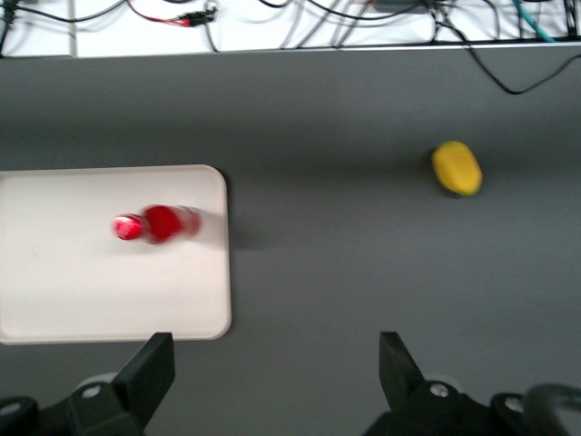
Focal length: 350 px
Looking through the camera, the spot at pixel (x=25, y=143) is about 545 millimetres away.
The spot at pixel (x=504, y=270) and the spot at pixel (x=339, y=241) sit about 262 millimetres from each other.
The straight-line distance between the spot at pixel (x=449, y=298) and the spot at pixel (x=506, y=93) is 333 millimetres.
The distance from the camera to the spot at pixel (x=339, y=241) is 544 millimetres.
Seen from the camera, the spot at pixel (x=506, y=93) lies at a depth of 542 millimetres.
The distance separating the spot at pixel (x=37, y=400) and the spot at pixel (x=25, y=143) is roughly 405 millimetres.
